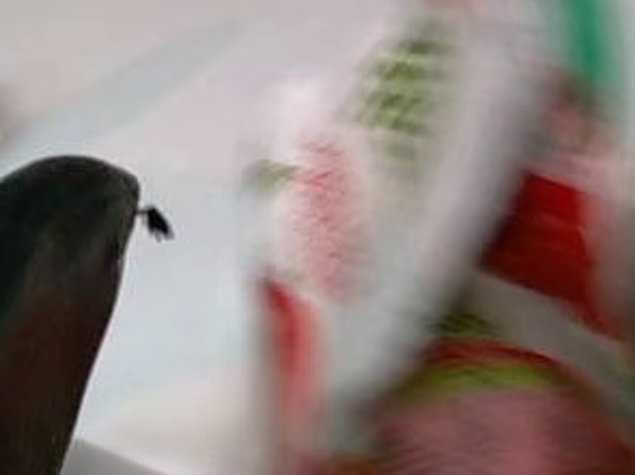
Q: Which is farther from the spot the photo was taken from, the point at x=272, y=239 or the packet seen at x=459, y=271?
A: the point at x=272, y=239
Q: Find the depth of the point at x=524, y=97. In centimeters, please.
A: approximately 10.9 cm
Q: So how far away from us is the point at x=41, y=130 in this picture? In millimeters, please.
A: approximately 255 mm
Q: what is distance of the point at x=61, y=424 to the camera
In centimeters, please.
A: approximately 8.8 cm
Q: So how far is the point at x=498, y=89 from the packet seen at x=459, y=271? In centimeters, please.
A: approximately 2.6 cm
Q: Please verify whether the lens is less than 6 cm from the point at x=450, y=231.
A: no
